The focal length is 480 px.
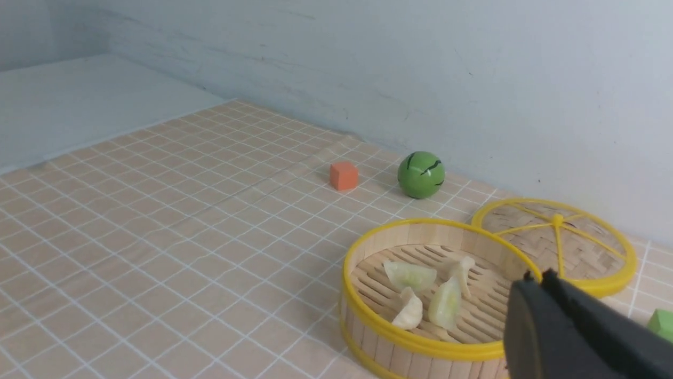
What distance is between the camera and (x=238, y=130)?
3.373ft

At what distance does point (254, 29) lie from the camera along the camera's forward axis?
106.5cm

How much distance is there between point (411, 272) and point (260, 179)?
38.0cm

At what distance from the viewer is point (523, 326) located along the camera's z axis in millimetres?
91

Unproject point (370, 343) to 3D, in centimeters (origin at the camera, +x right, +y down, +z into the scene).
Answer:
(3.4, 15.3, 47.6)

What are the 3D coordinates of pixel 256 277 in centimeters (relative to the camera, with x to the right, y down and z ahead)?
(-10.2, 11.1, 61.4)

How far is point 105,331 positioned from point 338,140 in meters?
0.585

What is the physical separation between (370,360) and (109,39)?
1313 mm

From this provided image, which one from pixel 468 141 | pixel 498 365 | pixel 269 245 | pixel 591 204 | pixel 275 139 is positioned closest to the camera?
pixel 498 365

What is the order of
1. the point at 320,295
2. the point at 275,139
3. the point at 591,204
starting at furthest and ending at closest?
1. the point at 275,139
2. the point at 591,204
3. the point at 320,295

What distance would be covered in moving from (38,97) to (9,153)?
0.326 m

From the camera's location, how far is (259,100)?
1136mm

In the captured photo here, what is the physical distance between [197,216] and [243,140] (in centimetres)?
28.9

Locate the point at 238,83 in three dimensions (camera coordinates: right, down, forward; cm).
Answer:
(-23.3, -25.2, 116.0)

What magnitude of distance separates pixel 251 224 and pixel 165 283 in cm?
15.5

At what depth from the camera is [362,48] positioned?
91.2 centimetres

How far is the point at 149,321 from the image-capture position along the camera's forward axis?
544 millimetres

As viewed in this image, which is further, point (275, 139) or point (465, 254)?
point (275, 139)

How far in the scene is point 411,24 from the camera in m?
0.832

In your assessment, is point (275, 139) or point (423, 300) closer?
point (423, 300)

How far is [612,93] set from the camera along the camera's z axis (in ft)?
2.229

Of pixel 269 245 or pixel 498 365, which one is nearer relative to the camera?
pixel 498 365

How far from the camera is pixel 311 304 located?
57.1 centimetres
